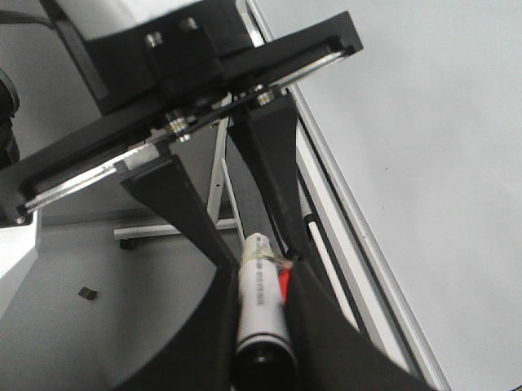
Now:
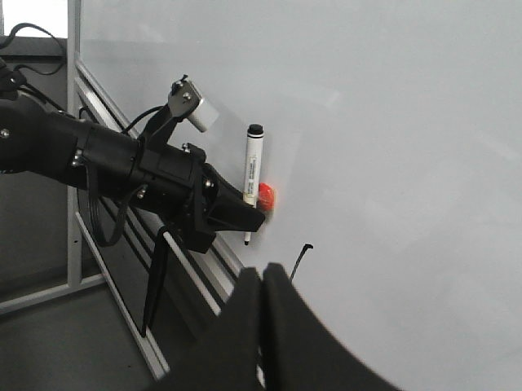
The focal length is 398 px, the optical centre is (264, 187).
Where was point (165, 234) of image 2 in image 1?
[313, 222]
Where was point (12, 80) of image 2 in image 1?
moved
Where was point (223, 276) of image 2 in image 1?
[383, 311]
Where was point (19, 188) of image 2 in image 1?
hidden
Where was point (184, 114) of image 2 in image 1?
moved
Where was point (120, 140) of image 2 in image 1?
moved
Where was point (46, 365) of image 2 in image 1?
[176, 293]
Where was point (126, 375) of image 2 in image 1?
hidden
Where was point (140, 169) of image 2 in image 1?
moved
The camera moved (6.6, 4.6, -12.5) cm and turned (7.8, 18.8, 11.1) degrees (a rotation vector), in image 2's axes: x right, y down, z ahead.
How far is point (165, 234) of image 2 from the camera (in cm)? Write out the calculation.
Match in image 1: (313, 222)
Lens distortion: small
Without the rotation = (313, 222) rotated by (-7.8, -18.8, -11.1) degrees = (193, 281)
Shift in y = 281 - 234 = 47 px
Pixels from centre = 281 - 187 = 94 px
Depth = (focal length * move down - pixels from centre * move ahead) / shift = (398 * 4.6 - 94 * (-12.5)) / 47 = (1830.8 - (-1175)) / 47 = 3005.8 / 47 = 64.0 cm
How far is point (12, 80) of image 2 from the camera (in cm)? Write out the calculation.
Match in image 1: it moved, so can't triangulate
Estimated depth: about 29.9 cm
